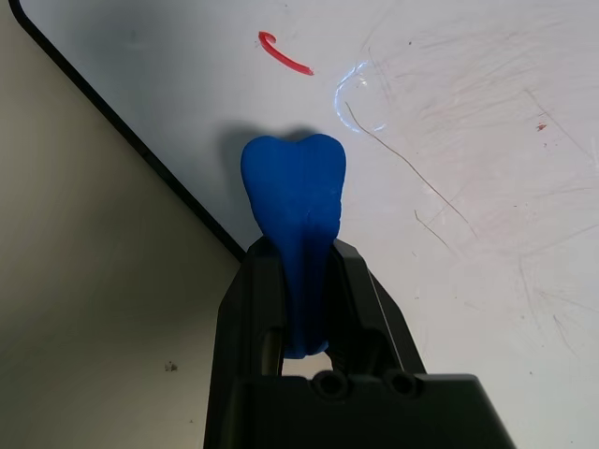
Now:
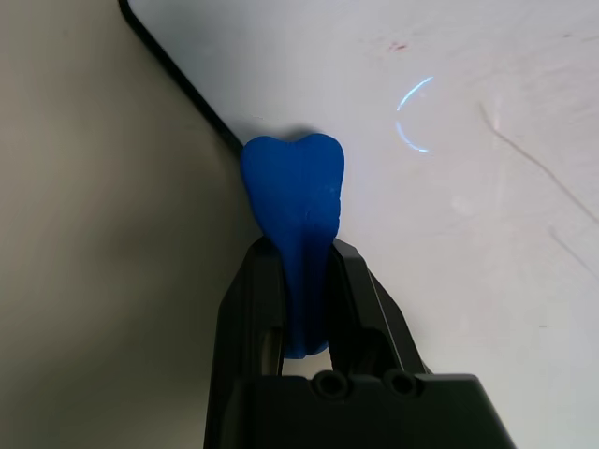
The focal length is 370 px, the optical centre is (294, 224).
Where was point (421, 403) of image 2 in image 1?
on the gripper
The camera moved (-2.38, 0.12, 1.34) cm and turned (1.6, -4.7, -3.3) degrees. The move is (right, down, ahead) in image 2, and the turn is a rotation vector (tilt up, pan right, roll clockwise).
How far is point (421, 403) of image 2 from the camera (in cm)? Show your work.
Same point in image 1: it moves with the camera, so can't triangulate
Depth ~ 6.2 cm
